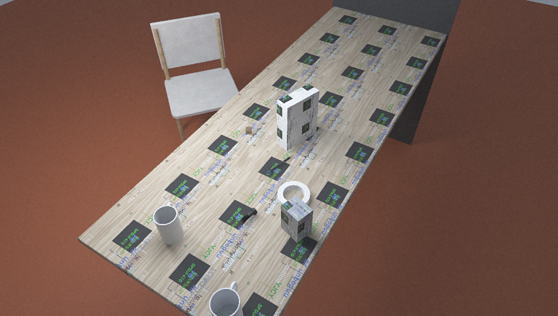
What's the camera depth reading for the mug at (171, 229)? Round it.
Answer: 1.2 m
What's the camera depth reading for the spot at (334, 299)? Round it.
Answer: 2.0 m
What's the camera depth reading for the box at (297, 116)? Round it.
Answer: 1.4 m
